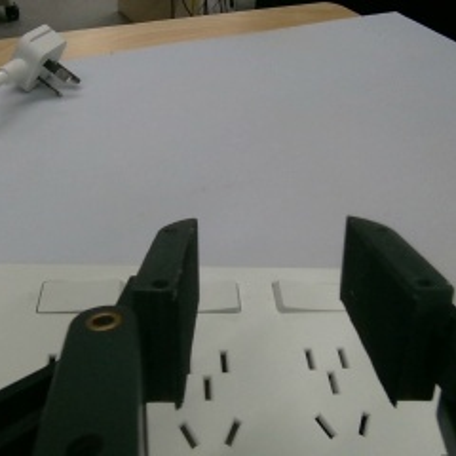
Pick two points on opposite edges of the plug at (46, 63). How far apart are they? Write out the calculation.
True span ≈ 4.1 cm
Edges: (19, 86), (66, 47)
Span in pixels = sqrt((66 - 19)^2 + (86 - 47)^2) = 61 px
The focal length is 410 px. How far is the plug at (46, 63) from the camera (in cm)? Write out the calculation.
Distance = focal length * true span / span in pixels = 410 * 4.1 / 61 = 27.6 cm
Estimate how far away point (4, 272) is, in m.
0.152
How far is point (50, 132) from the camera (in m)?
0.254
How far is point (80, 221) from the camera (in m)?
0.209
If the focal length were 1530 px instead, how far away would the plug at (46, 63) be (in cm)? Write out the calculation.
Distance = focal length * true span / span in pixels = 1530 * 4.1 / 61 = 102.8 cm
